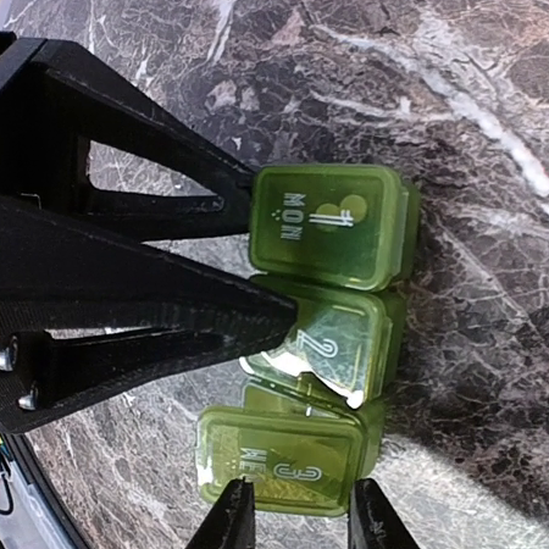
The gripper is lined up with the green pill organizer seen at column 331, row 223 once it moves 1 cm right and 6 cm up.
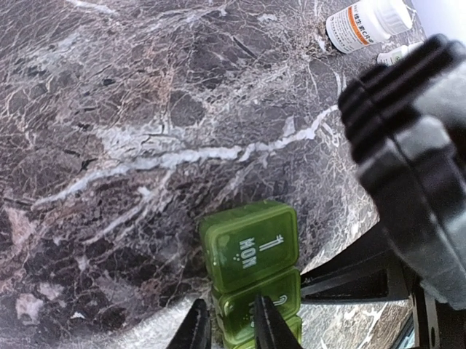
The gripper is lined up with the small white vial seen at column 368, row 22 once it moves 9 cm right and 13 cm up.
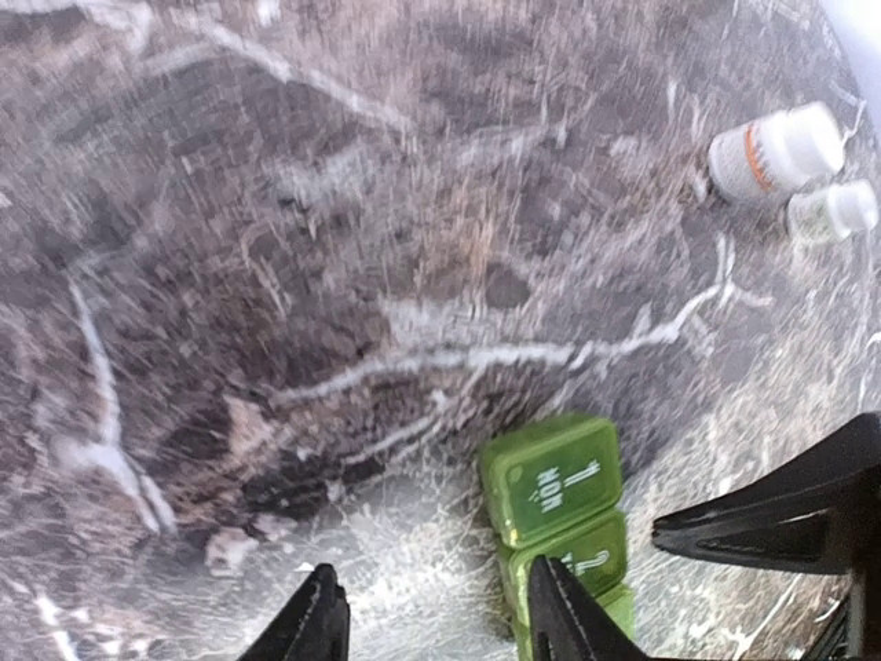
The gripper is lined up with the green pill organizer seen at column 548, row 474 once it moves 3 cm right and 0 cm up.
